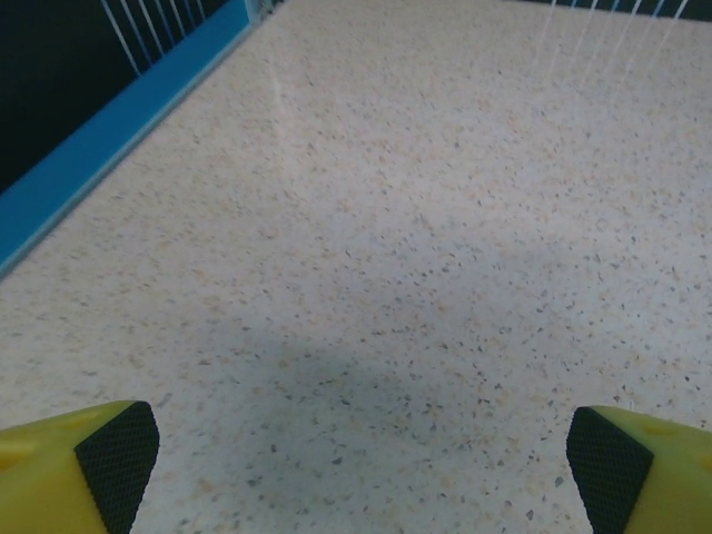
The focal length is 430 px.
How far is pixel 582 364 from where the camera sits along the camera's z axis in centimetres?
20.7

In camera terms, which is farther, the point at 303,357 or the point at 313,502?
the point at 303,357

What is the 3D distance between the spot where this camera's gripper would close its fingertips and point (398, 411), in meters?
0.111

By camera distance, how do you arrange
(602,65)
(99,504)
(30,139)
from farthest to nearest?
1. (602,65)
2. (30,139)
3. (99,504)

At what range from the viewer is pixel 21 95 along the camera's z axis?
12.06 inches

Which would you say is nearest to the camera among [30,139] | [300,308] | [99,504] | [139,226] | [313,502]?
[99,504]

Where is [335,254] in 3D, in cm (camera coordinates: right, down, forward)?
(-1.2, -0.7, 25.3)

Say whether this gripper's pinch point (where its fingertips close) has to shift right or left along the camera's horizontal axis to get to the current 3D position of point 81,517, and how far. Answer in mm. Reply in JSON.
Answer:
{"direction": "left", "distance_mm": 46}

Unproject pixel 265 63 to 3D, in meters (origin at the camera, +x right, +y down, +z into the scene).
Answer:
(-0.081, -0.181, 0.385)

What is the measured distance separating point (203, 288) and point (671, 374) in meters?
0.241

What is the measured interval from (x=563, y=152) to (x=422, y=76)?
13.6cm

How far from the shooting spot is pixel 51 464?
0.064 meters

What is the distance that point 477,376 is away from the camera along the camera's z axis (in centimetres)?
20.6

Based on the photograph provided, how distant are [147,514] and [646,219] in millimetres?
304

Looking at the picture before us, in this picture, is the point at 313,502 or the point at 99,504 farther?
the point at 313,502

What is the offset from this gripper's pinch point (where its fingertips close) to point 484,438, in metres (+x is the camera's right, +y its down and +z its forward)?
(0.055, 0.041, 0.096)

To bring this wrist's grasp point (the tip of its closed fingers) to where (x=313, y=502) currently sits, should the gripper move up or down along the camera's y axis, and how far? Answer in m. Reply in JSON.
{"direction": "down", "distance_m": 0.062}

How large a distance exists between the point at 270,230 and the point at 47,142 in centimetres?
20.9

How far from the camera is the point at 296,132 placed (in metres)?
0.323

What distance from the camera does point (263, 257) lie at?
0.832 feet

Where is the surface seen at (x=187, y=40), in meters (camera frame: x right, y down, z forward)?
(-0.168, -0.226, 0.429)

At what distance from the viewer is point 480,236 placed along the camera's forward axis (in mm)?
257

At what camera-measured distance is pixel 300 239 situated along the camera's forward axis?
261 mm

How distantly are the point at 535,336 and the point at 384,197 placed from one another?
12.4cm

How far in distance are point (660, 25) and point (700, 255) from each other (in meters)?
0.282

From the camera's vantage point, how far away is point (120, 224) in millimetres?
275

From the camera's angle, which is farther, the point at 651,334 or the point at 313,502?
the point at 651,334
